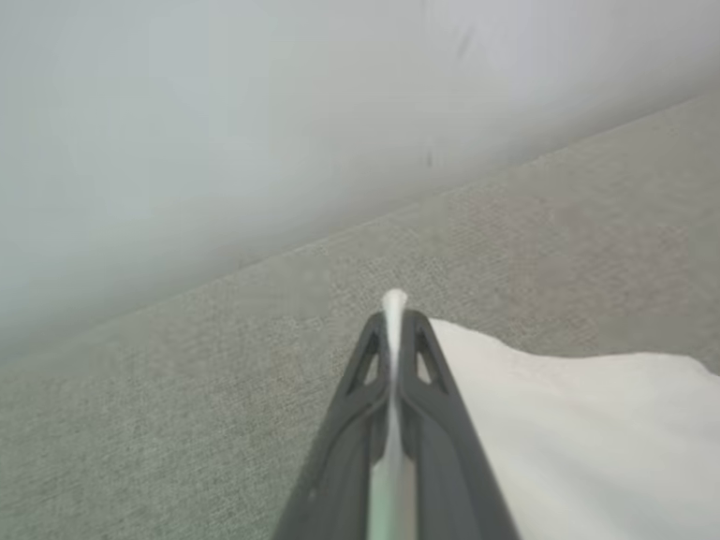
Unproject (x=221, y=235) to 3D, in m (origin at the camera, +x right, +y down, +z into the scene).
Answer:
(-0.106, -0.026, 0.365)

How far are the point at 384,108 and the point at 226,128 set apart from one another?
0.374 ft

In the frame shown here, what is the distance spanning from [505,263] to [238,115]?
20.3cm

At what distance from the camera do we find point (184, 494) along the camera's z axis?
0.144 meters

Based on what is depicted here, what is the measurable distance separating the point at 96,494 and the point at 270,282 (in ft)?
0.345

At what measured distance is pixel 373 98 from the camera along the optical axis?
338mm

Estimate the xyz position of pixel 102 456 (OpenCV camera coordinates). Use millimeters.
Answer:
(-89, 65, 156)

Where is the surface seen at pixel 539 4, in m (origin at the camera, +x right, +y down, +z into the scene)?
(0.130, -0.193, 0.335)

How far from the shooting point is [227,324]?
194 millimetres

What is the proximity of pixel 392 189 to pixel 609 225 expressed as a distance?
212mm

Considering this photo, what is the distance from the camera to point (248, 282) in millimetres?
213

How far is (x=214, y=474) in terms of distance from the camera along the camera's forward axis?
0.484ft

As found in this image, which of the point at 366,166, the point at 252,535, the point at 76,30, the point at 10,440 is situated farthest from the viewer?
the point at 366,166

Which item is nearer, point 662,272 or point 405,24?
point 662,272

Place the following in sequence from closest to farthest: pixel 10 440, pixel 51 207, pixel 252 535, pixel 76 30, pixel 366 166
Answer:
pixel 252 535 → pixel 10 440 → pixel 76 30 → pixel 51 207 → pixel 366 166

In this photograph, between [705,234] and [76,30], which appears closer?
[705,234]

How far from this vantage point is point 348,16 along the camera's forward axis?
29.4 centimetres

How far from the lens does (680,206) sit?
0.221 meters

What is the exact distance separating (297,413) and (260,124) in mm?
222

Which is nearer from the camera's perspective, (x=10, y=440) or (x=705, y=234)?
(x=10, y=440)

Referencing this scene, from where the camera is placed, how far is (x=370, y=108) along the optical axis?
1.123 feet

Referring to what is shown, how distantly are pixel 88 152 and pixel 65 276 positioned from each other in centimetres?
10.1

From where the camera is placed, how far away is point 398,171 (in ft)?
1.283
